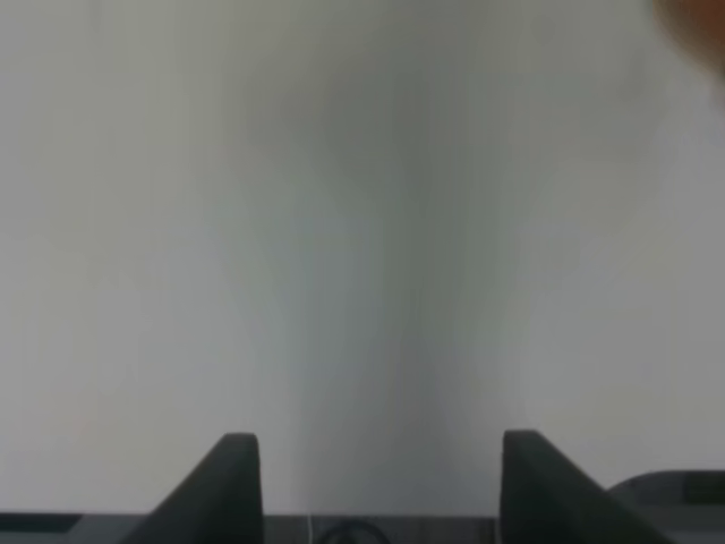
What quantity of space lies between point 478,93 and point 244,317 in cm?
15.6

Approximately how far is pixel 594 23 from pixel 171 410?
0.276 metres

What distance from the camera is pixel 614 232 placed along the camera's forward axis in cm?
30.8

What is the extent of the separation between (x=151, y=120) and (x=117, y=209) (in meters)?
0.048

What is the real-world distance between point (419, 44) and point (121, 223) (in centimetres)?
16.8

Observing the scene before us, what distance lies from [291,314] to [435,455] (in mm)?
101

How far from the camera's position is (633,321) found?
1.036ft

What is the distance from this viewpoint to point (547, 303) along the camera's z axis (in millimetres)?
320

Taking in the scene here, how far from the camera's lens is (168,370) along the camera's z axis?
0.359 m

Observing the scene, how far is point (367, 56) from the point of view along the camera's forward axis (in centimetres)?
30.5

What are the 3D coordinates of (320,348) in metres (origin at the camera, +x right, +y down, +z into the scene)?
(-0.024, 0.036, 0.343)

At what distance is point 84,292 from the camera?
0.355m

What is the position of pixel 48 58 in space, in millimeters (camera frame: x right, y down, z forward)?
(-150, -103, 326)

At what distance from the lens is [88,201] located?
0.342 meters

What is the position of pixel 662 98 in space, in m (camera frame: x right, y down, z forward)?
(0.123, -0.075, 0.292)

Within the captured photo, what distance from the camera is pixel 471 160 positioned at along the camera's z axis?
1.017 feet

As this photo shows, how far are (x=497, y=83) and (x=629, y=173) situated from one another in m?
0.070

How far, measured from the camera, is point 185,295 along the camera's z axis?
34.7 cm
